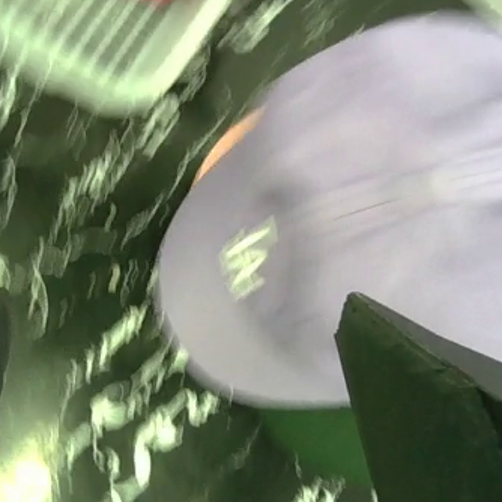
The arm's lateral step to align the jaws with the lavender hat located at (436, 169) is 10.4 centimetres right.
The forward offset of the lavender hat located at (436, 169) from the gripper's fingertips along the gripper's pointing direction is 8.4 centimetres.
